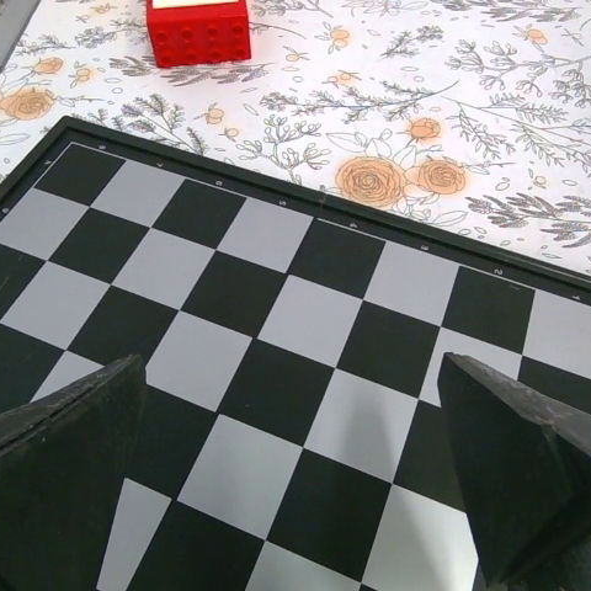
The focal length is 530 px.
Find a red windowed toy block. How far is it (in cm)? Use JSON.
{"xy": [197, 33], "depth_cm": 33.8}
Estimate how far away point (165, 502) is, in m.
0.191
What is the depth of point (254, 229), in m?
0.256
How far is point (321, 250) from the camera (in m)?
0.249
